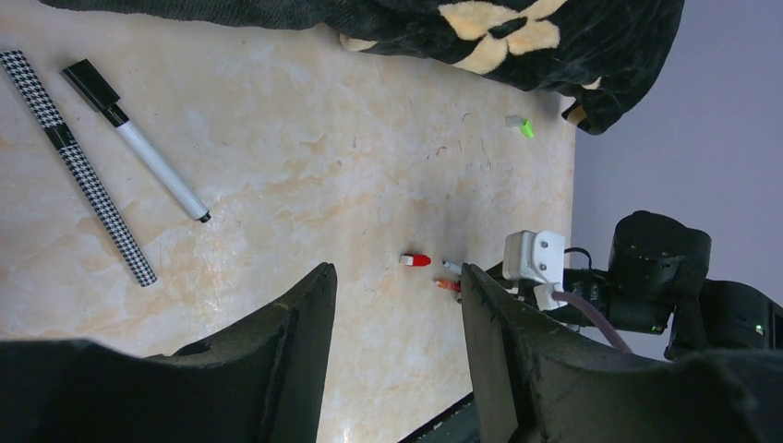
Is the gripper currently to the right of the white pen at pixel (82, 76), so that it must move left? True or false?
true
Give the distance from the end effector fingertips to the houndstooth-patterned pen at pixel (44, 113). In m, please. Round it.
0.19
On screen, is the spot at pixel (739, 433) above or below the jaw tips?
below
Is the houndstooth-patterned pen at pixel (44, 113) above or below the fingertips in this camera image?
above
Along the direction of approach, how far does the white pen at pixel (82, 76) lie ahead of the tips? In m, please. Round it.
0.10
